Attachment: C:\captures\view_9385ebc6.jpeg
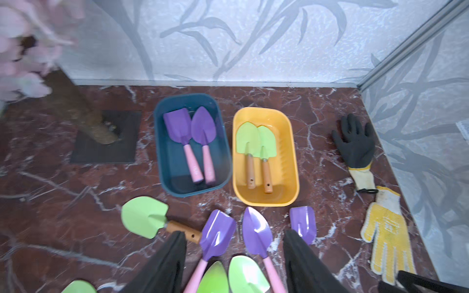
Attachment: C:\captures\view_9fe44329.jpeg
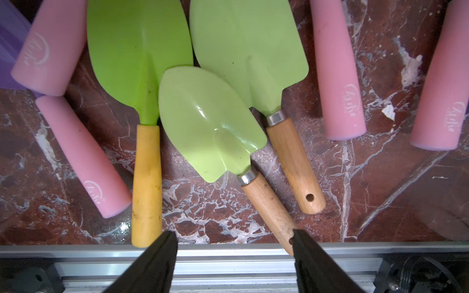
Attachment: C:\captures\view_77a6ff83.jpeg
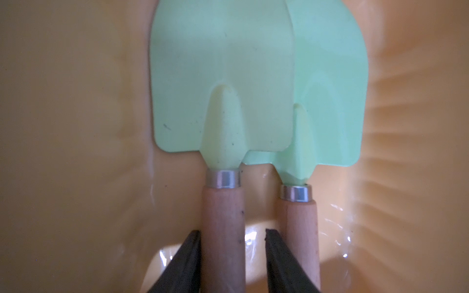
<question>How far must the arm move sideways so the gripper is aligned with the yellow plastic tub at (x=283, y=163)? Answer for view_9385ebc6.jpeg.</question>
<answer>right: 146mm</answer>
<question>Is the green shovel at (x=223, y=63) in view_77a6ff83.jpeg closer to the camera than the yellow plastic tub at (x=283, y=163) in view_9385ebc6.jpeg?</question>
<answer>yes</answer>
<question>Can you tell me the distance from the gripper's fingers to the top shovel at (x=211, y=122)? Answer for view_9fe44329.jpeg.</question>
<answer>88mm</answer>
